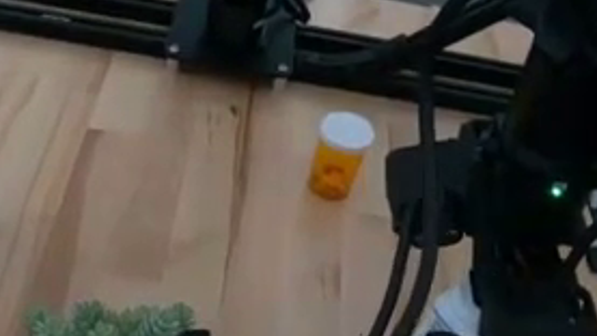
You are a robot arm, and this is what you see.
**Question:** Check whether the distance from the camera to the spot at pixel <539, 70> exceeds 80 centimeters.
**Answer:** No.

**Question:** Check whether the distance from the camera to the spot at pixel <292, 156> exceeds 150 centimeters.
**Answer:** No.

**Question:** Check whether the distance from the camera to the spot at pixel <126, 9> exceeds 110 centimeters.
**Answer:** No.

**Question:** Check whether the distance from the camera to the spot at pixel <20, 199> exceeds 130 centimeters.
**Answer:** No.

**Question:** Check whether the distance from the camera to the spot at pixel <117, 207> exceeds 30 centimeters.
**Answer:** Yes.

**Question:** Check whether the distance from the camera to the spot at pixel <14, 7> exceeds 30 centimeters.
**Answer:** Yes.

